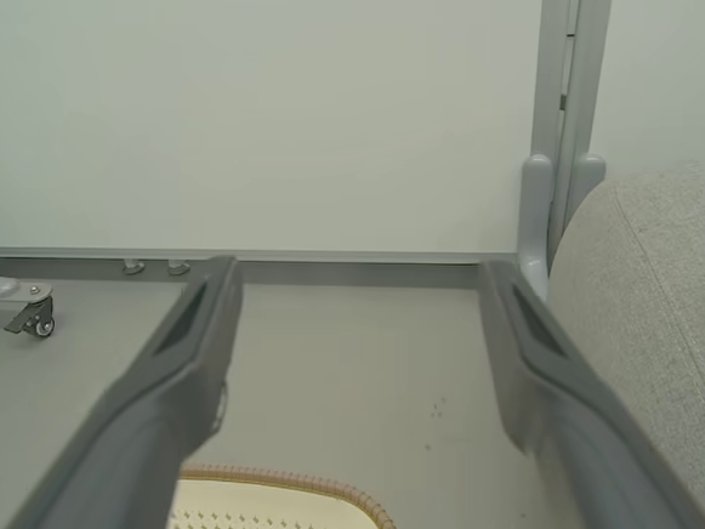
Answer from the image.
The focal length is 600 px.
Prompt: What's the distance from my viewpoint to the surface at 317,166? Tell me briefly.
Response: The surface at 317,166 is at a depth of 0.857 m.

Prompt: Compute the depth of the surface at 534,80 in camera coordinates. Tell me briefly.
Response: The surface at 534,80 is at a depth of 0.753 m.

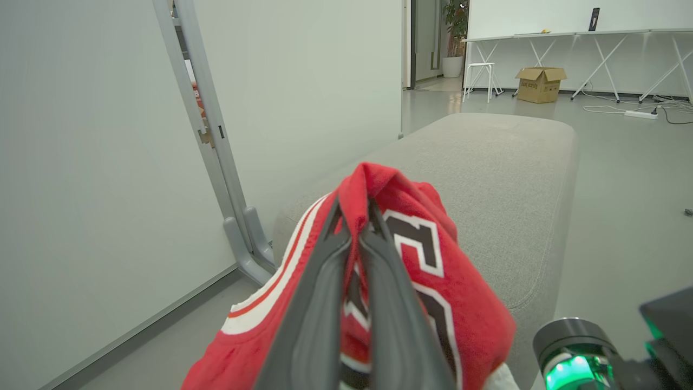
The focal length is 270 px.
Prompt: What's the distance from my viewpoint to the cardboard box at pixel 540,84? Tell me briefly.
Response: The cardboard box at pixel 540,84 is at a depth of 2.800 m.

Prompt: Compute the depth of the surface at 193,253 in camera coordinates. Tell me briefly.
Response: The surface at 193,253 is at a depth of 0.722 m.

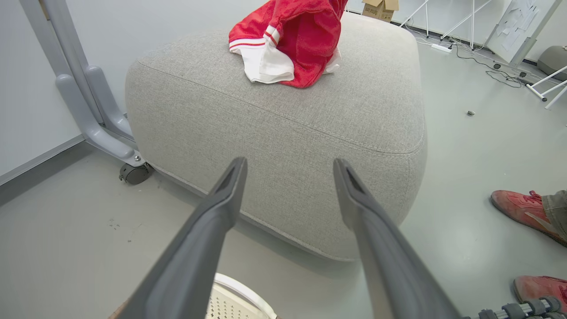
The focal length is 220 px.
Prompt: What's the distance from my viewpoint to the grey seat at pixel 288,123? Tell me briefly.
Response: The grey seat at pixel 288,123 is at a depth of 0.296 m.

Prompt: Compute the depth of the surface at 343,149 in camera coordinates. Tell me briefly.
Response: The surface at 343,149 is at a depth of 0.282 m.

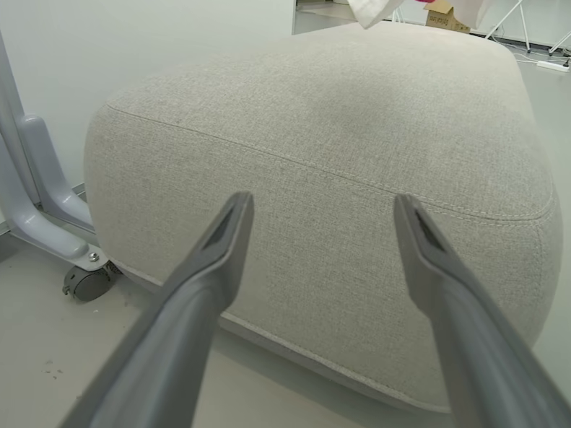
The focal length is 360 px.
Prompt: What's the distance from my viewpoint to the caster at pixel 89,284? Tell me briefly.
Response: The caster at pixel 89,284 is at a depth of 0.572 m.

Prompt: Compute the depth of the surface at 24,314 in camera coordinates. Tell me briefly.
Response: The surface at 24,314 is at a depth of 0.560 m.

